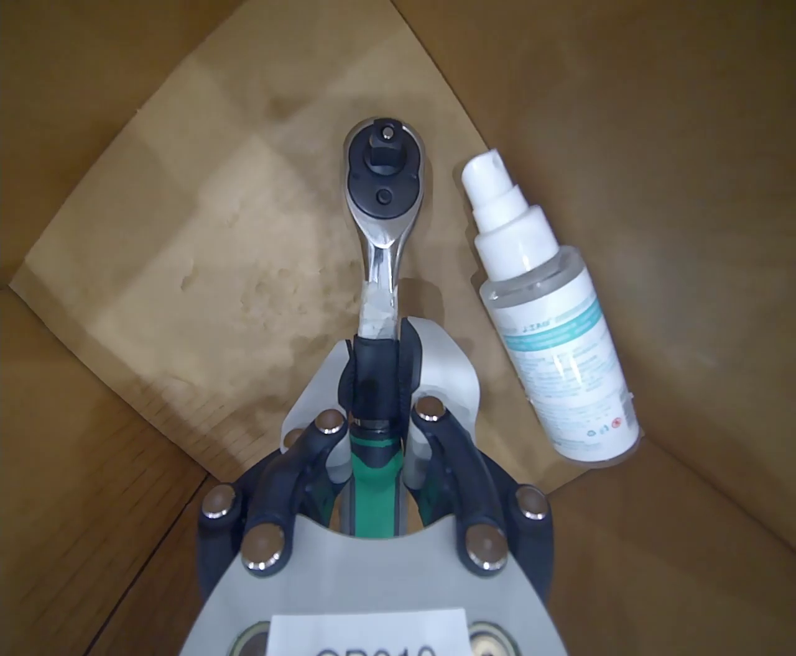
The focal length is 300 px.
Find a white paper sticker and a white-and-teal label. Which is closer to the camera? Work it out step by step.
White paper sticker: pixel (366, 634), depth ≈ 4.8 cm
White-and-teal label: pixel (570, 372), depth ≈ 11.2 cm
Compare the depths: 4.8 < 11.2
Answer: white paper sticker
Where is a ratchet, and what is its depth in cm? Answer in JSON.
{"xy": [383, 185], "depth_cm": 9.8}
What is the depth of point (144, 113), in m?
0.115
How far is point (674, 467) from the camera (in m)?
0.149
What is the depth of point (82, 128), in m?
0.100
